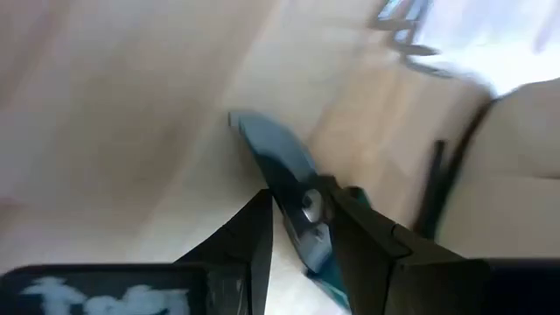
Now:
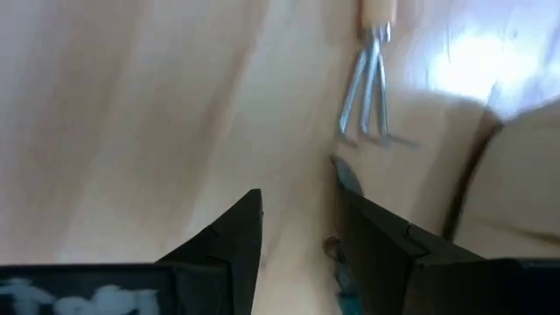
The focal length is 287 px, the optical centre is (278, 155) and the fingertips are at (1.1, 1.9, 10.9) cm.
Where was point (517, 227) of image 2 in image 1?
[528, 170]
